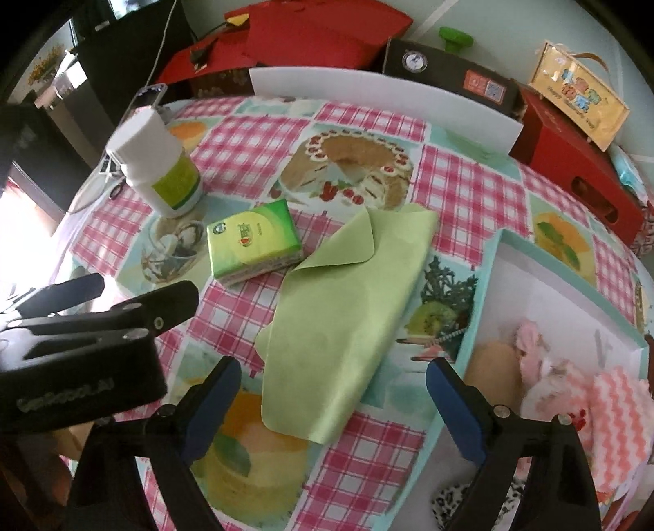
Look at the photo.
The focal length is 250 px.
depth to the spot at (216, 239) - 6.3 inches
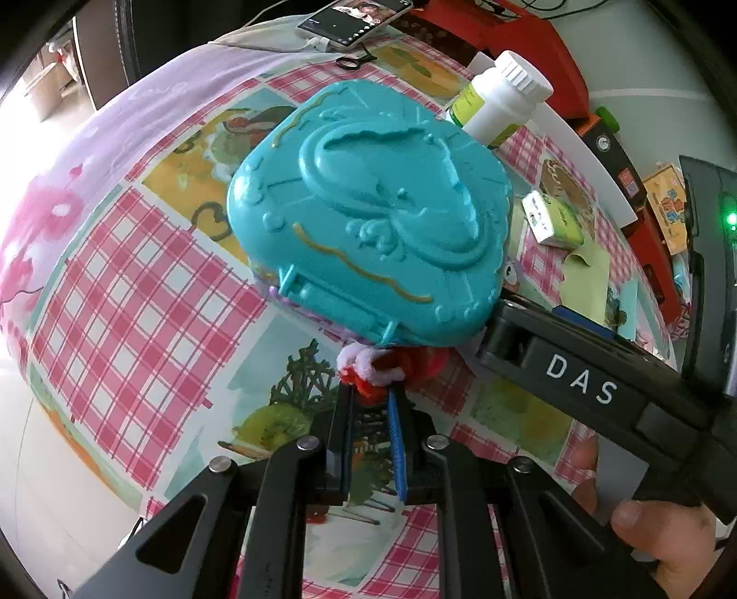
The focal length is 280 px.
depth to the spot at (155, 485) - 3.6 inches
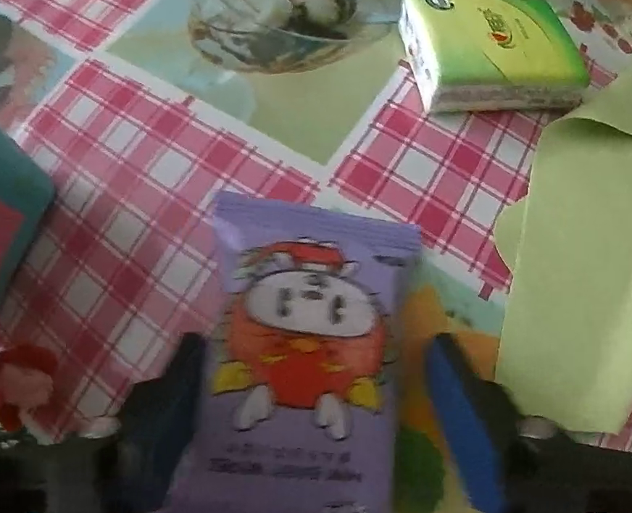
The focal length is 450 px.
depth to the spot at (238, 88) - 6.0 inches
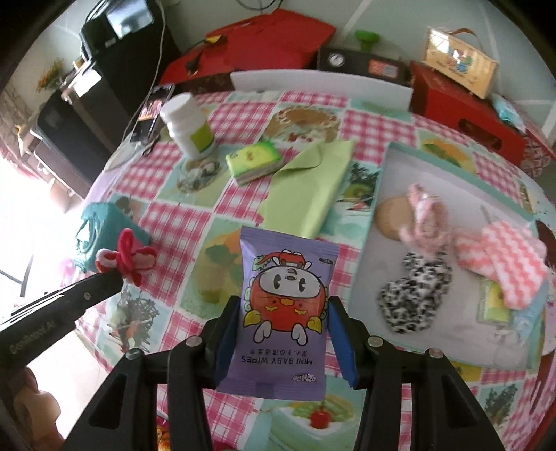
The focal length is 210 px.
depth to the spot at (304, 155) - 10.1 inches
